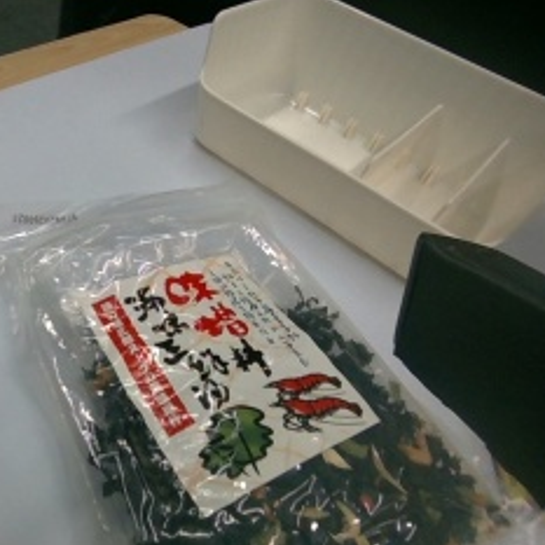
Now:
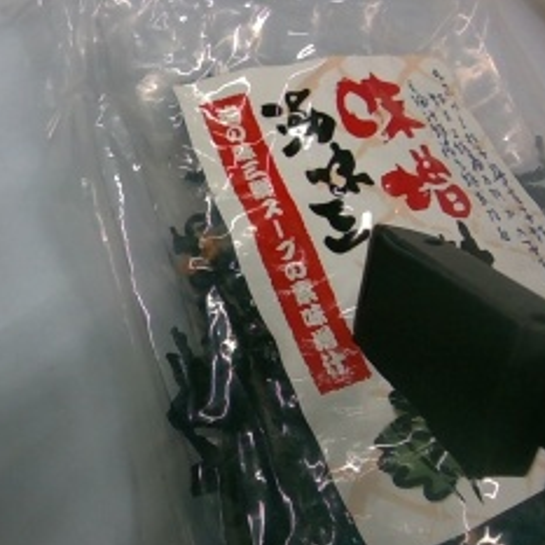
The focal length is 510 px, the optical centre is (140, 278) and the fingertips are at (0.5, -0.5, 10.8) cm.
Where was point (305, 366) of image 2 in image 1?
[159, 424]
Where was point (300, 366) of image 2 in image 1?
[156, 425]
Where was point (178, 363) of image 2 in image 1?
[93, 438]
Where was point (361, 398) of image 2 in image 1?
[191, 435]
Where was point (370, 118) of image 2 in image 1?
[185, 294]
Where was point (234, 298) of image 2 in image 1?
[118, 397]
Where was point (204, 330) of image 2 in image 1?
[103, 415]
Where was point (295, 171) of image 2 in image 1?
[146, 328]
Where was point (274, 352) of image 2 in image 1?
[141, 419]
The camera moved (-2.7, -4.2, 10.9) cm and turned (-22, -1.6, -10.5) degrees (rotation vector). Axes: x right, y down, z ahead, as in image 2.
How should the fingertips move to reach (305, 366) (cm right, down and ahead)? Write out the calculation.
Match in image 1: (159, 424)
Lens distortion: small
Corrected for the turn = (159, 424) rotated by (22, 1.6, 10.5) degrees = (164, 228)
Shift in x = 164 - 305 = -141 px
Pixels from centre = 164 - 140 = 24 px
Depth = (focal length × move right - pixels from centre × move ahead) / shift = (510 × (-2.7) - 24 × 10.9) / (-141) = (-1377 - 261.6) / (-141) = -1638.6 / (-141) = 11.6 cm
Right of the camera = (x - centre x) × depth / focal length = (305 - 140) × 11.6 / 510 = 3.8 cm
Down from the camera = (y - centre y) × depth / focal length = (366 - 278) × 11.6 / 510 = 2.0 cm
From the fingertips = (right, down, depth) - fingertips = (3.8, 2.0, 11.6) - (0.5, -0.5, 10.8) = (3.3, 2.5, 0.8) cm
If I closed now, would that point be between the fingertips? no
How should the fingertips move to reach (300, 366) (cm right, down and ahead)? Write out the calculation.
Match in image 1: (156, 425)
Lens distortion: small
Corrected for the turn = (156, 425) rotated by (22, 1.6, 10.5) degrees = (161, 228)
Shift in x = 161 - 300 = -139 px
Pixels from centre = 161 - 140 = 21 px
Depth = (focal length × move right - pixels from centre × move ahead) / shift = (510 × (-2.7) - 21 × 10.9) / (-139) = (-1377 - 228.9) / (-139) = -1605.9 / (-139) = 11.6 cm
Right of the camera = (x - centre x) × depth / focal length = (300 - 140) × 11.6 / 510 = 3.6 cm
Down from the camera = (y - centre y) × depth / focal length = (366 - 278) × 11.6 / 510 = 2.0 cm
From the fingertips = (right, down, depth) - fingertips = (3.6, 2.0, 11.6) - (0.5, -0.5, 10.8) = (3.1, 2.5, 0.8) cm
If I closed now, would that point be between the fingertips? no
